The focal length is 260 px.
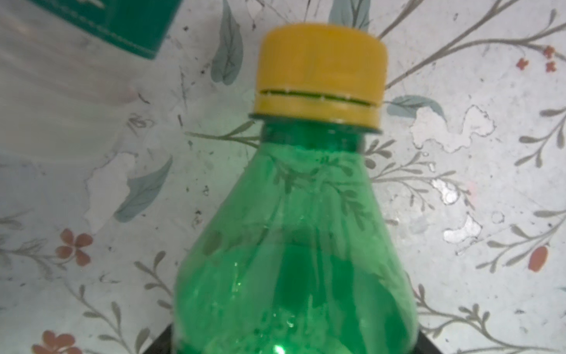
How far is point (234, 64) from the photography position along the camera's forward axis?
9.3cm

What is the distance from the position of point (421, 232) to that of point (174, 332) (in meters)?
0.09

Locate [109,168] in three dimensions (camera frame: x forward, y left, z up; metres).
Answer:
(0.101, 0.065, 0.003)

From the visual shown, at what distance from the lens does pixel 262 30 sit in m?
0.09

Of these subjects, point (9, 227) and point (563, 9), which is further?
point (9, 227)

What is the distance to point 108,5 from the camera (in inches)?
2.13

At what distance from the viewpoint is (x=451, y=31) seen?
88 millimetres

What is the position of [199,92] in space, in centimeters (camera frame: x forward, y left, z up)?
(9.5, 3.0, 2.8)

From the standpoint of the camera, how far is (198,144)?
0.323 ft

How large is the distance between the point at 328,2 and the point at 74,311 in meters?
0.15

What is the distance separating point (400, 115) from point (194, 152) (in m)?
0.08

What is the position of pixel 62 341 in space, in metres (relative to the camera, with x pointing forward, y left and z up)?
(0.115, 0.093, -0.066)

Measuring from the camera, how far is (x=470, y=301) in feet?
0.35

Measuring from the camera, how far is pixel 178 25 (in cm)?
9.1

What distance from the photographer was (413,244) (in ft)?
0.34

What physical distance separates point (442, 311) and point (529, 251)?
0.04m

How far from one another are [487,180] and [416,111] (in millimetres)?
39

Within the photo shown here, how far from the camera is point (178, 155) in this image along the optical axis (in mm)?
99

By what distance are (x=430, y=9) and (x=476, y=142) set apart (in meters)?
0.05
